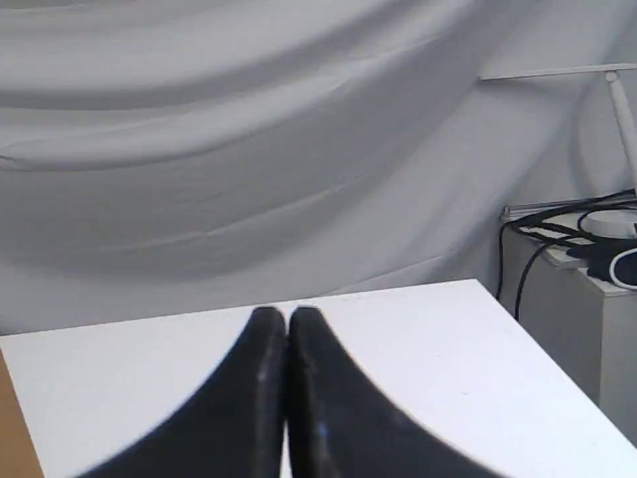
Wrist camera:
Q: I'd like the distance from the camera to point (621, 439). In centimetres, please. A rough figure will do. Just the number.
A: 45
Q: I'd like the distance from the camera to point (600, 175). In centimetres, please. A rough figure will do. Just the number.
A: 109
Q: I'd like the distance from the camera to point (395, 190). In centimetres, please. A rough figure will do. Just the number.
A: 102
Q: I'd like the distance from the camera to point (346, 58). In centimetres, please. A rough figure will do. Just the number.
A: 91
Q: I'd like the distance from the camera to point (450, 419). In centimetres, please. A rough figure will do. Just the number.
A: 49
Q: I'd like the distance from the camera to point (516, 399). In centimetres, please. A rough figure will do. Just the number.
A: 50
